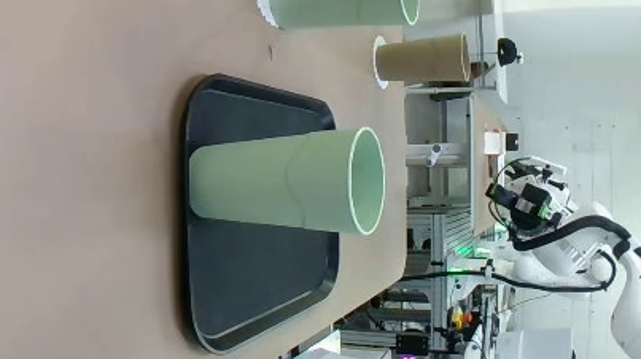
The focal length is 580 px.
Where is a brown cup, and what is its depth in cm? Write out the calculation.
Pixel: (435, 59)
Edges: (376, 58), (468, 58)
Size in the image = 468 - 376 = 92 px
Real size ≈ 16.4 cm
Depth = focal length * real size / size in the image = 580 * 16.4 / 92 = 103.4 cm
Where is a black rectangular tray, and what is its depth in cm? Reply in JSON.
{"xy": [255, 274], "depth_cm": 61.8}
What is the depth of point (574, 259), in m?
1.02
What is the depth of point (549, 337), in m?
2.21
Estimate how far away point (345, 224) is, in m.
0.44
